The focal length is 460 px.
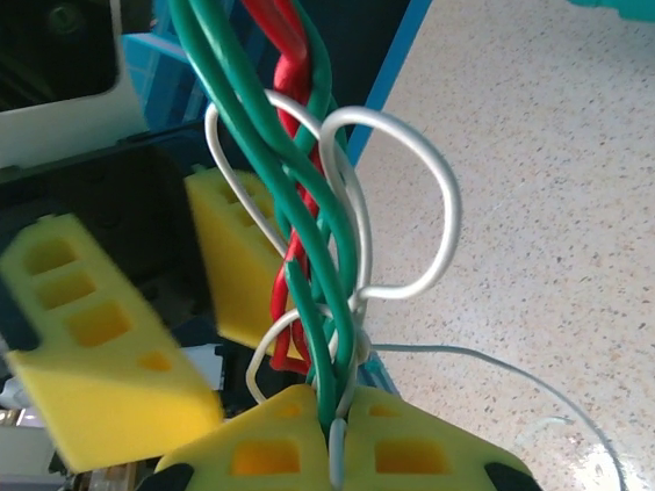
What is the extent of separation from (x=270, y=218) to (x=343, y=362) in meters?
0.06

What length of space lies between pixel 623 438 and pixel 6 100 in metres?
0.32

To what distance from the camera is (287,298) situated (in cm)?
10.7

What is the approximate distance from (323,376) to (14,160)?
11.3cm

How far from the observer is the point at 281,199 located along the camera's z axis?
0.07 m

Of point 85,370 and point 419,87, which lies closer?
point 85,370

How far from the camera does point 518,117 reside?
0.39m

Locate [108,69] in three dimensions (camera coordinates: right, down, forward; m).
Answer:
(-0.062, -0.050, 0.127)

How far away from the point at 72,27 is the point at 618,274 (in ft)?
1.00

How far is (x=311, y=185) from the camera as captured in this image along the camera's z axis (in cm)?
6.8

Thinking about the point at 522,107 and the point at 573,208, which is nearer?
the point at 573,208

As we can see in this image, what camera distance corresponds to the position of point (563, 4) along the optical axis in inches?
14.85

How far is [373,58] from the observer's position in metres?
0.69

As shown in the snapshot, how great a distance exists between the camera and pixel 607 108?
31.5 cm

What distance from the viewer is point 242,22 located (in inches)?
24.35

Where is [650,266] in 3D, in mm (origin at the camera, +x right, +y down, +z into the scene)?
(191, 12, 264)

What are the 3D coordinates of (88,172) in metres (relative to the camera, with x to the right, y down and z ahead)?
(-0.069, -0.021, 0.130)

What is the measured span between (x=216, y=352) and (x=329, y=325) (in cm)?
41.2

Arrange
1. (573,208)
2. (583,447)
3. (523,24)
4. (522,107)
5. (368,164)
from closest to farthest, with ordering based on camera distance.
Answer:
(583,447) → (573,208) → (522,107) → (523,24) → (368,164)

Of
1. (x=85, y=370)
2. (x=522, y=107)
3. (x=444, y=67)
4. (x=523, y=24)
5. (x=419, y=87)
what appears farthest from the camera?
(x=419, y=87)

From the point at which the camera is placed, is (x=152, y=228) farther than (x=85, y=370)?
Yes

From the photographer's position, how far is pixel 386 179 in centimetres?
57.2
